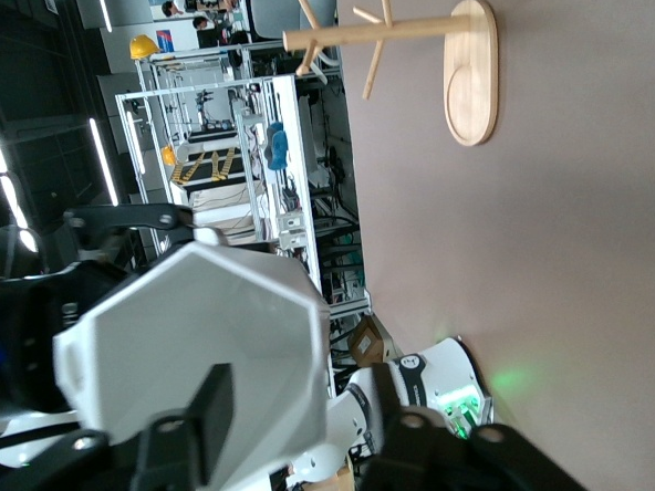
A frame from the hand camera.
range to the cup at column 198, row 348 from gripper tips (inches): 2
